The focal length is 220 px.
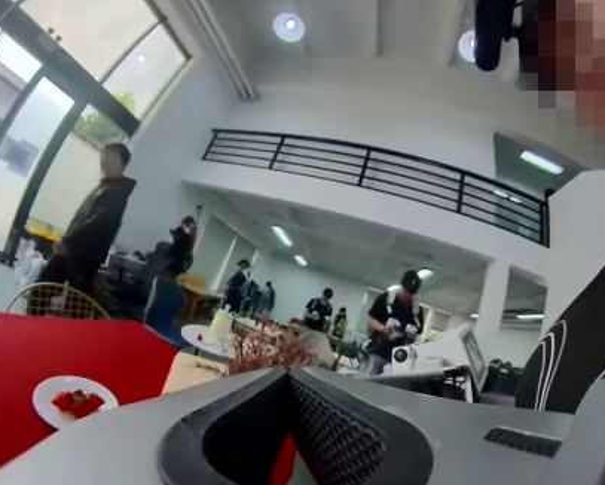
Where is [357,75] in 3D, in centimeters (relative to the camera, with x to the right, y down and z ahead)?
(117.2, -343.7, 406.6)

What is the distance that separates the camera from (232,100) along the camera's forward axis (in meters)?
4.616

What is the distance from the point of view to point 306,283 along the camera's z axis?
21.581ft

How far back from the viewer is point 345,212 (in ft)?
10.545

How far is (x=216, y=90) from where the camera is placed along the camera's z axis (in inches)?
160.64

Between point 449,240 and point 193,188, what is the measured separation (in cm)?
465.6

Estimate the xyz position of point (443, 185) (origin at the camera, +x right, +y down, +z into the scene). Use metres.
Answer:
(2.201, -0.909, 3.225)

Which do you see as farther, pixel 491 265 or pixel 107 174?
pixel 491 265

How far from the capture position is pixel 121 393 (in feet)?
1.112

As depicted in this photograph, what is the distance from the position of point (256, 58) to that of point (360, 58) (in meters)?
2.523

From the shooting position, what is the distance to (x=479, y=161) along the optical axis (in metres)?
3.123

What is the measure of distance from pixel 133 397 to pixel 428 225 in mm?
3425

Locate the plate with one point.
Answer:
[51, 392]

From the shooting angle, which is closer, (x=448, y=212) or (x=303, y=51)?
(x=448, y=212)

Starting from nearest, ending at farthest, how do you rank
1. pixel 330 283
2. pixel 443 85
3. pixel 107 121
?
pixel 107 121, pixel 443 85, pixel 330 283

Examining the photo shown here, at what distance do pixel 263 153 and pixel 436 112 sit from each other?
3229 millimetres

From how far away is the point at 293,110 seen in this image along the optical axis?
4.202 m

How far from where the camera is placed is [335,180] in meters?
3.409
